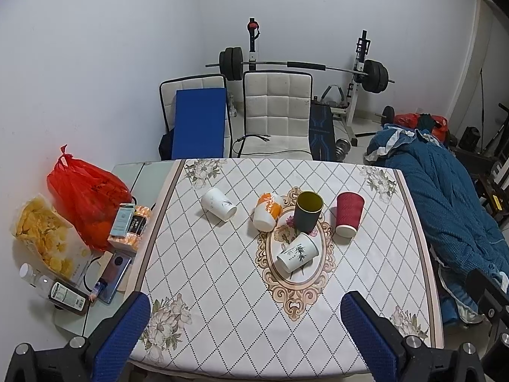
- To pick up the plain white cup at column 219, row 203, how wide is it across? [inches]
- 2.5 in
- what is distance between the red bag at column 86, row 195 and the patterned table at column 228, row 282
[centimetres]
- 48.9 cm
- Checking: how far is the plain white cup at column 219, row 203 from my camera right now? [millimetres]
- 645 mm
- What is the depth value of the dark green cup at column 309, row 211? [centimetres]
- 60.8 cm
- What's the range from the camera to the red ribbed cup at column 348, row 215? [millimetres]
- 590 mm
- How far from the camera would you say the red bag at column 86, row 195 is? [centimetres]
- 56.9 cm
